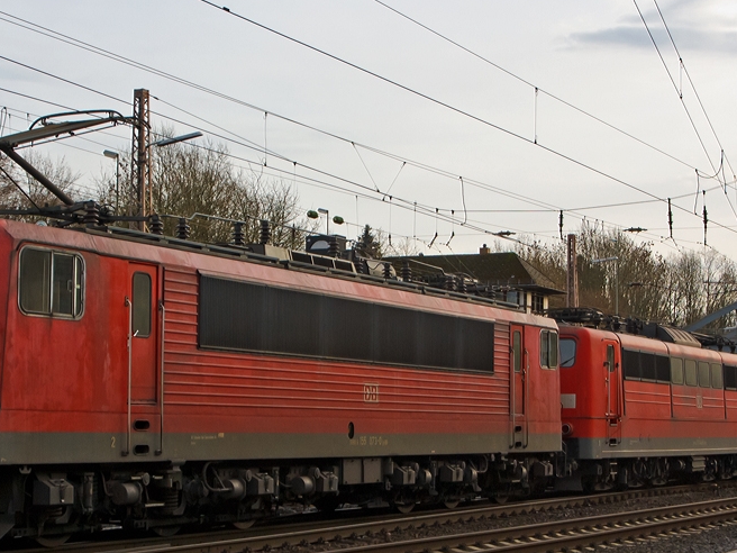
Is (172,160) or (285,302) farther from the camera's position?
(172,160)

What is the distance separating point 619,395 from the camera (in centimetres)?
2597

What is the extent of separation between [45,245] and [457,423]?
923cm

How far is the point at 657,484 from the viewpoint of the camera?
2980 cm

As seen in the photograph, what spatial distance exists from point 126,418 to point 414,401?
643cm

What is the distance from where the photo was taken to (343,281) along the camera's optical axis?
17.5 metres

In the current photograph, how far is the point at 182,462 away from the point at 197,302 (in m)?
1.93

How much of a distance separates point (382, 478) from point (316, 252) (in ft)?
12.1

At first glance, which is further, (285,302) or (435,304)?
(435,304)

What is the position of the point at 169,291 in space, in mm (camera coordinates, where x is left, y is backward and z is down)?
(2349, -14186, 181)

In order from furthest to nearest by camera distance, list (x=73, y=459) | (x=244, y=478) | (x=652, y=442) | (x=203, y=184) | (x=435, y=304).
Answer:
(x=203, y=184) → (x=652, y=442) → (x=435, y=304) → (x=244, y=478) → (x=73, y=459)

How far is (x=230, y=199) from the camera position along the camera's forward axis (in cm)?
3832

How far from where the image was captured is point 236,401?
49.5 ft

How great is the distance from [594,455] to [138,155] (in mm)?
11138

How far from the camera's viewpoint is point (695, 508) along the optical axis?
22892mm

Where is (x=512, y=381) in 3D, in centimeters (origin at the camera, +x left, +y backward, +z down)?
(-261, -2170, 190)

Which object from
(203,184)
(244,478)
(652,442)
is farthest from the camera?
(203,184)

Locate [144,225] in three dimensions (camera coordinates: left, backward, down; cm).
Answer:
(388, -2089, -88)

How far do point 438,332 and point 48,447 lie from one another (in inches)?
333

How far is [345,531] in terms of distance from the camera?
16161mm

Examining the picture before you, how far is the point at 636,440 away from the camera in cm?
2672

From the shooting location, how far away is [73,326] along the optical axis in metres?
12.9

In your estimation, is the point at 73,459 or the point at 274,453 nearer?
the point at 73,459
